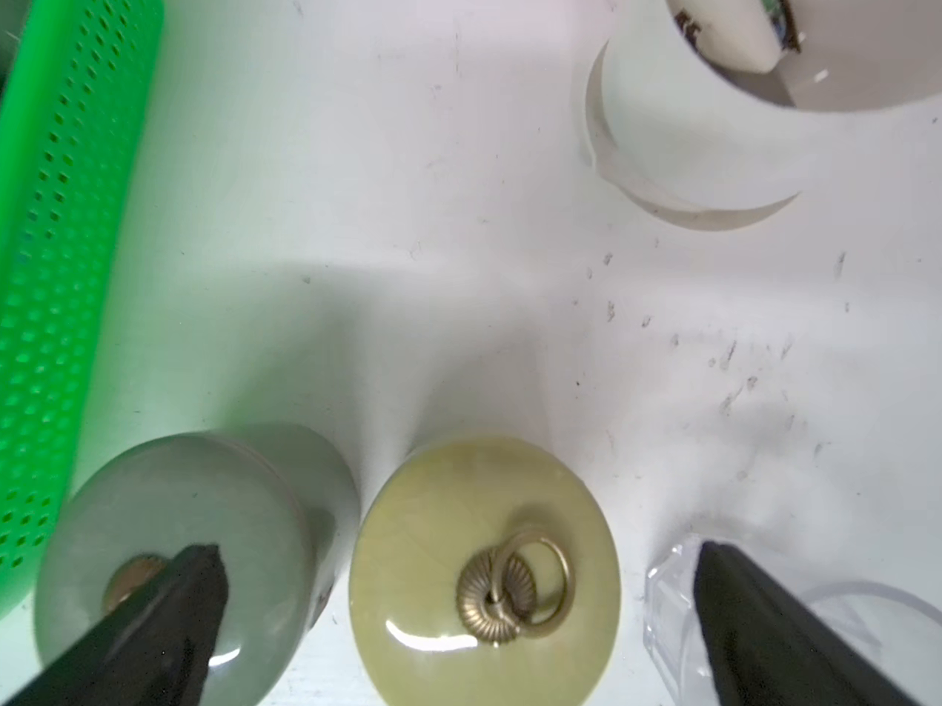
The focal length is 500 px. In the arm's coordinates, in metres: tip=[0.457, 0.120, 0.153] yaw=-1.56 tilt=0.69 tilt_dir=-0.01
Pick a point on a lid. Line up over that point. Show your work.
Lid: pixel (479, 492)
Going straight down, the gripper lands at: (455, 520)
Error right in the image ≈ 0.007 m
Error up in the image ≈ 0.007 m
Image right, in the arm's axes = (cos(yaw), sin(yaw)) = (cos(-1.56), sin(-1.56)) = (0.011, -1.000)
Image up, in the arm's axes = (-sin(yaw), cos(yaw)) = (1.000, 0.011)
Move = error right × image right + error up × image up = 0.007 × (0.011, -1.000) + 0.007 × (1.000, 0.011) = (0.007, -0.007) m
New position = tip + move = (0.457, 0.120) + (0.007, -0.007) = (0.464, 0.113) m
Distance to move = √(0.007² + (-0.007)²) = 0.010 m
Lined up to begin with (within 0.02 m)? 0.010 < 0.02, so yes
